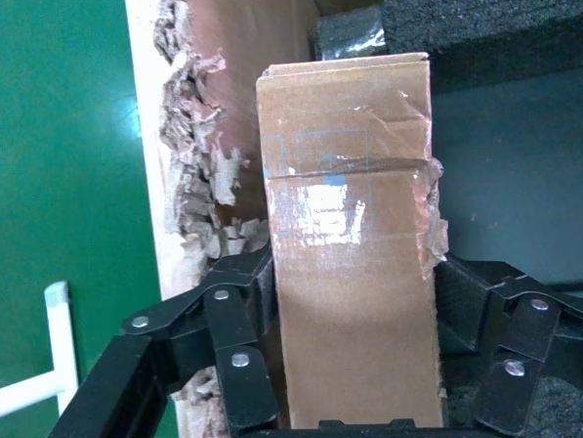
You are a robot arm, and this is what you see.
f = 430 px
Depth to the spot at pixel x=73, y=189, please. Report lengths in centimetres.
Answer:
About 41.6 cm from the camera.
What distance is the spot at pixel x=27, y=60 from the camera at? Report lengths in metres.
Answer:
0.422 m, roughly.
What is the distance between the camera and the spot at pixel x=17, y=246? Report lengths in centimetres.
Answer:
Somewhere near 43.9 cm.
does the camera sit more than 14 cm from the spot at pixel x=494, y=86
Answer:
yep
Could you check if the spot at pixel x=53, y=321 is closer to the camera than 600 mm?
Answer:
yep
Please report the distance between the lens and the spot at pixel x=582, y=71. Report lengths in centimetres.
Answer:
It's 27.9 cm away.
